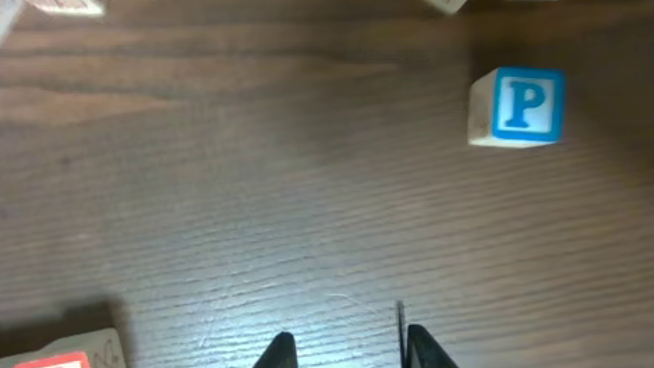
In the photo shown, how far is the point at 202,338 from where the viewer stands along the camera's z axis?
21.6 cm

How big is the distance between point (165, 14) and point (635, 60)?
22.7 centimetres

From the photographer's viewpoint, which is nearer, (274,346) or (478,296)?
(274,346)

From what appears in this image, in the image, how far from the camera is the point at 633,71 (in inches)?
8.63

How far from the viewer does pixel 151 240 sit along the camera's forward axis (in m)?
0.215

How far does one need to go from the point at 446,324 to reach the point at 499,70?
0.396 ft

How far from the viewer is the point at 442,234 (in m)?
0.218

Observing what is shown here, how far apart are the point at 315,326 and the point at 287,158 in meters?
0.082

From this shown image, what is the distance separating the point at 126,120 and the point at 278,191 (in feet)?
0.256

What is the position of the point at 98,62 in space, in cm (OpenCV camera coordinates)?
(-10.6, -5.6, 21.4)

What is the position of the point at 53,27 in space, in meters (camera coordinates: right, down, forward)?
(-0.126, -0.072, 0.214)

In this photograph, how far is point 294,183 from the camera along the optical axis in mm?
216

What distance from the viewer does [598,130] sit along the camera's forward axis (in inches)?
8.62

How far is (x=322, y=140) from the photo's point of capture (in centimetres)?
21.6

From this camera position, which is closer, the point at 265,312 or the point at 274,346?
the point at 274,346

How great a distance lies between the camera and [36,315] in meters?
0.215

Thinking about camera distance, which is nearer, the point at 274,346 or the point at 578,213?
the point at 274,346

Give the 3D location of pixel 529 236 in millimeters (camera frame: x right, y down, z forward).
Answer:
(100, 26, 219)

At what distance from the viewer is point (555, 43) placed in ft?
0.716

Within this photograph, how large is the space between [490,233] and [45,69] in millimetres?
224
